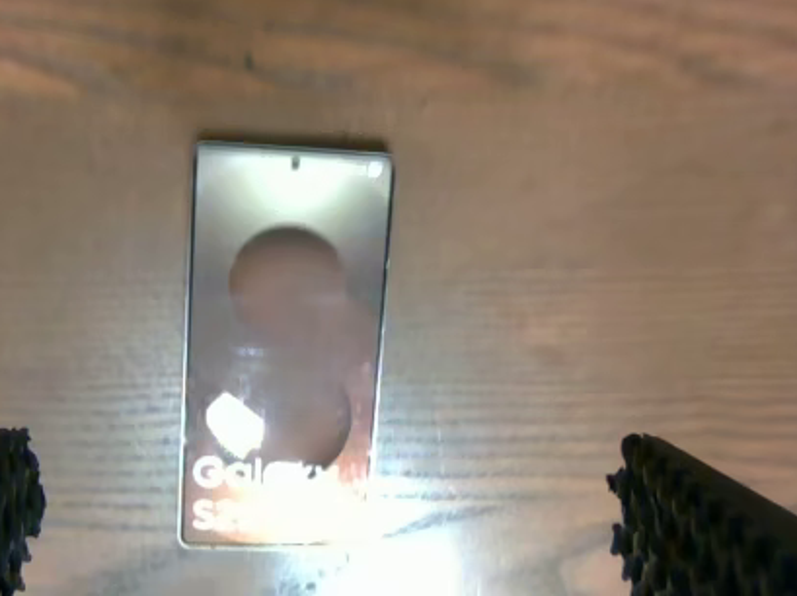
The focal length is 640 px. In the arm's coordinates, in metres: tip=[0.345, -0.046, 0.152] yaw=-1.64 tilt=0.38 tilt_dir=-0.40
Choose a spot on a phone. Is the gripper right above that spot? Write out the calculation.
Phone: pixel (291, 203)
Going straight down, the gripper lands at: (287, 292)
Error right in the image ≈ 0.001 m
Error up in the image ≈ 0.035 m
Image right, in the arm's axes = (cos(yaw), sin(yaw)) = (cos(-1.64), sin(-1.64)) = (-0.069, -0.998)
Image up, in the arm's axes = (-sin(yaw), cos(yaw)) = (0.998, -0.069)
Move = error right × image right + error up × image up = 0.001 × (-0.069, -0.998) + 0.035 × (0.998, -0.069) = (0.035, -0.003) m
Target = tip + move = (0.345, -0.046) + (0.035, -0.003) = (0.380, -0.049) m
Length of the move = √(0.035² + (-0.003)²) = 0.035 m
Lined up (within 0.02 m)? 0.035 ≥ 0.02, so no
